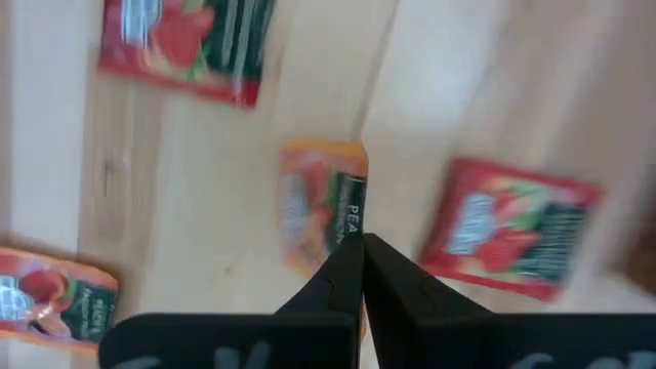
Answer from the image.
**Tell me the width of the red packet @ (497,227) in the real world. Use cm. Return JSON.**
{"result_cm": 7}

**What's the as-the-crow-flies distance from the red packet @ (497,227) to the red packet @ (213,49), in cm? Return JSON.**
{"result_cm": 16}

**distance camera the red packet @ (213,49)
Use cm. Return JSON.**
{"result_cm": 15}

